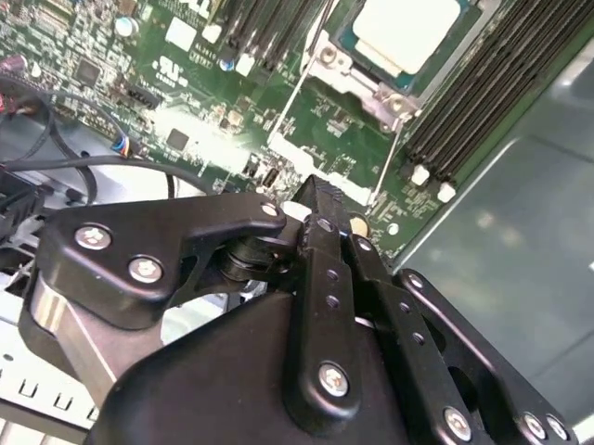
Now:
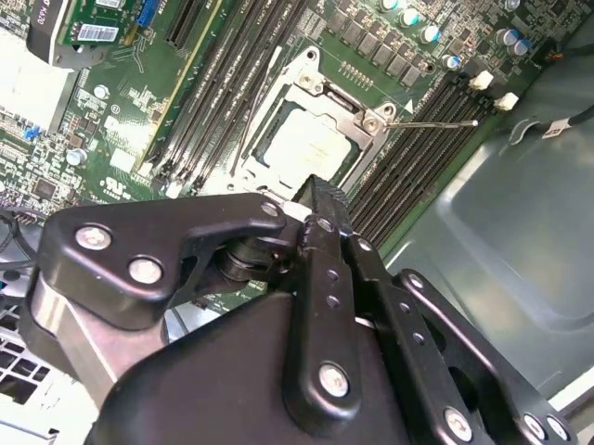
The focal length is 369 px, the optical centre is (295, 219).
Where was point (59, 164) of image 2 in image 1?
[105, 39]
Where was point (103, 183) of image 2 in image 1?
[156, 64]
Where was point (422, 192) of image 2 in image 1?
[535, 76]
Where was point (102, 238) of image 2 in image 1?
on the gripper
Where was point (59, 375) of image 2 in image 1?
hidden
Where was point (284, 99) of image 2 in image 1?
out of view
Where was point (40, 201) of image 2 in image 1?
[81, 89]
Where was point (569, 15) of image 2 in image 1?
out of view
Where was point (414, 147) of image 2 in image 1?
[530, 18]
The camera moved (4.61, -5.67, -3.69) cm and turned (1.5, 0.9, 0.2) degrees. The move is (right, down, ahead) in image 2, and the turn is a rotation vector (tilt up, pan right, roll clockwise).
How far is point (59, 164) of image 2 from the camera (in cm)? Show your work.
Same point in image 1: (105, 39)
Lens distortion: small
With the camera's turn undone = (105, 39) rotated by (-1.5, -0.9, -0.2) degrees = (99, 50)
Shift in y = 50 - 164 = -114 px
Pixels from centre = 50 - 219 = -169 px
Depth = (focal length * move down - pixels from centre * move ahead) / shift = (369 * (-5.67) - (-169) * (-3.69)) / (-114) = (-2092.23 - 623.61) / (-114) = -2715.84 / (-114) = 23.8 cm
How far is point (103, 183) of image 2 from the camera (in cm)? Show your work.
Same point in image 1: (156, 64)
Lens distortion: small
With the camera's turn undone = (156, 64) rotated by (-1.5, -0.9, -0.2) degrees = (150, 75)
Shift in y = 75 - 183 = -108 px
Pixels from centre = 75 - 219 = -144 px
Depth = (focal length * move down - pixels from centre * move ahead) / shift = (369 * (-5.67) - (-144) * (-3.69)) / (-108) = (-2092.23 - 531.36) / (-108) = -2623.59 / (-108) = 24.3 cm
